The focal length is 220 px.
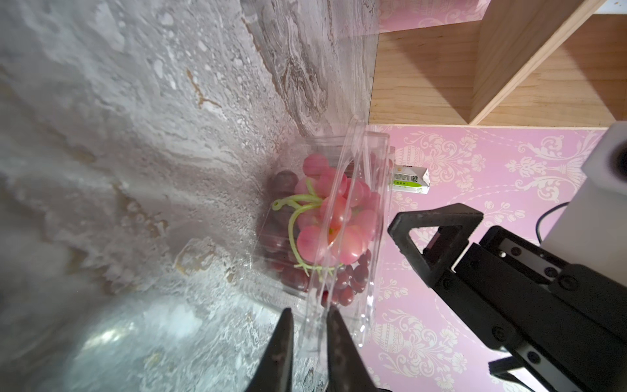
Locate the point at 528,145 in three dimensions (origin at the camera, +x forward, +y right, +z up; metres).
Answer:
(0.649, 0.644, 0.130)

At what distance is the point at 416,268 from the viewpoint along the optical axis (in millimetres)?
165

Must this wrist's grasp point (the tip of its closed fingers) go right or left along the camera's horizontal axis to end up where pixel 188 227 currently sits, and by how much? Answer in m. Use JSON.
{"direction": "left", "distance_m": 0.054}

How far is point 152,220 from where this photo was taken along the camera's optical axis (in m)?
0.08

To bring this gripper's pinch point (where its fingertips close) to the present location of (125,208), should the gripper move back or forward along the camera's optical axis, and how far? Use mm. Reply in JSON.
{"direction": "back", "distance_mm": 21}

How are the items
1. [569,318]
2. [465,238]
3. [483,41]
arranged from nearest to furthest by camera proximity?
[569,318] < [465,238] < [483,41]

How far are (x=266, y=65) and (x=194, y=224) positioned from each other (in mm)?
98

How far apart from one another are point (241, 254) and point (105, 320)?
6.7cm

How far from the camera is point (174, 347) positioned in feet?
0.32

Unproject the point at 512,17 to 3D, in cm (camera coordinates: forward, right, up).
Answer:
(29.2, 26.8, 21.9)

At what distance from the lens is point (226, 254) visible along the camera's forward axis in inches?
4.81

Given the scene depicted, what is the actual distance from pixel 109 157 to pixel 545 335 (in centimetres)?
22.3

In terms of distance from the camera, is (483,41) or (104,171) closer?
(104,171)

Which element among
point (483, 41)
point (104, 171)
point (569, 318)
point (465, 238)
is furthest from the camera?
point (483, 41)

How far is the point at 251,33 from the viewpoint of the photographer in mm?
121

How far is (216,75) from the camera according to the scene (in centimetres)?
10.2

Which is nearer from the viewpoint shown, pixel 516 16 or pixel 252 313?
pixel 252 313

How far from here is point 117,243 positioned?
0.240 feet

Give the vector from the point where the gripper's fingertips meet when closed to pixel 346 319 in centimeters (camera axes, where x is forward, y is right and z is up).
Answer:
(2.6, 2.0, -1.5)

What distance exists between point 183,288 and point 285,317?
0.05m

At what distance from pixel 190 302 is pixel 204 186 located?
52 mm

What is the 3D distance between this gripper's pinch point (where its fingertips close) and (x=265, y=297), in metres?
0.08

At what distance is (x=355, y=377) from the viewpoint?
0.06m

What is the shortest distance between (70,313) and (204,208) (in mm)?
52

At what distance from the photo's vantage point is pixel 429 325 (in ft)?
2.22

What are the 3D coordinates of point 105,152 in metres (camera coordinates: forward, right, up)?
(0.067, -0.063, 0.012)

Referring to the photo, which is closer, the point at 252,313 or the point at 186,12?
the point at 186,12
